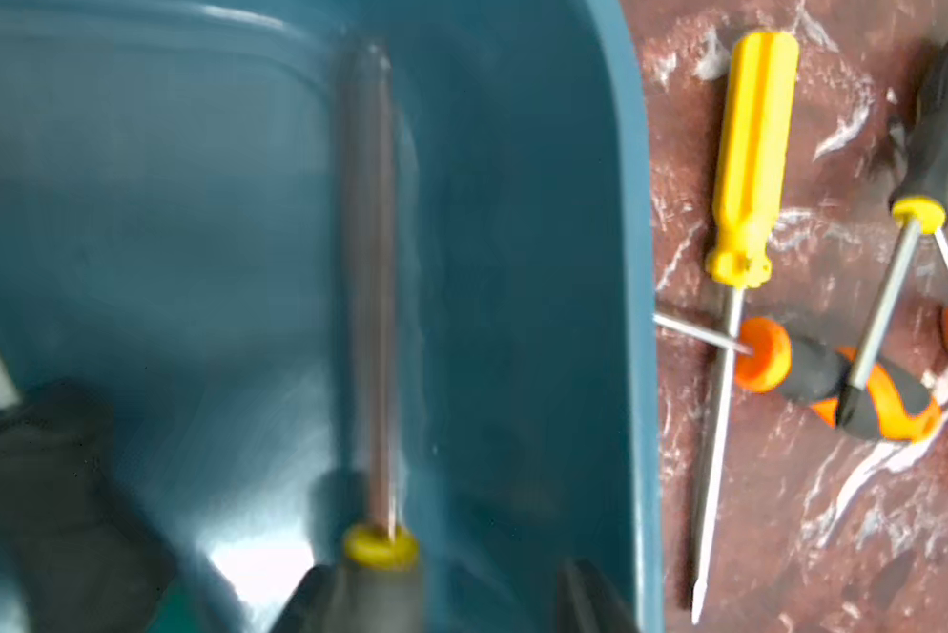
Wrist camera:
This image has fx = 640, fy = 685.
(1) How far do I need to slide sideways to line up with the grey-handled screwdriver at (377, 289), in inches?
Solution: Left: 0.6 in
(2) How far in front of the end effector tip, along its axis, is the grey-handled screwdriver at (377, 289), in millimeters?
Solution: Approx. 60 mm
